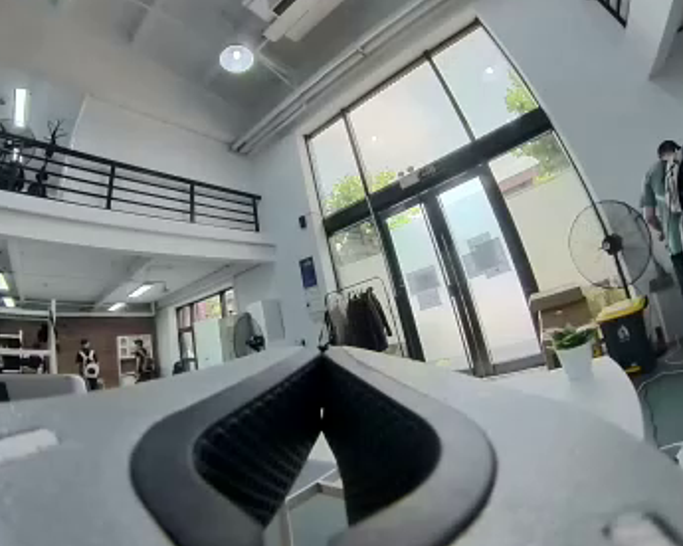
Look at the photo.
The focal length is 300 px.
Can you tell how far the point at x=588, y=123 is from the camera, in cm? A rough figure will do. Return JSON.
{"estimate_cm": 234}
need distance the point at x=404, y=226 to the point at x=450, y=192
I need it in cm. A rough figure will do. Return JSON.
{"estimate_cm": 77}
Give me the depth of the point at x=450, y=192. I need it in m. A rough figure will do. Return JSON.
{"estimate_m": 3.63}
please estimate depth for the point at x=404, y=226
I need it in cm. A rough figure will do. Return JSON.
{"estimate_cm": 404}
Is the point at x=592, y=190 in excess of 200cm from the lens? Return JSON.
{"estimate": true}
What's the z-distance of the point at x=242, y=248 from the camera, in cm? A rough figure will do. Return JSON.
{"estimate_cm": 471}
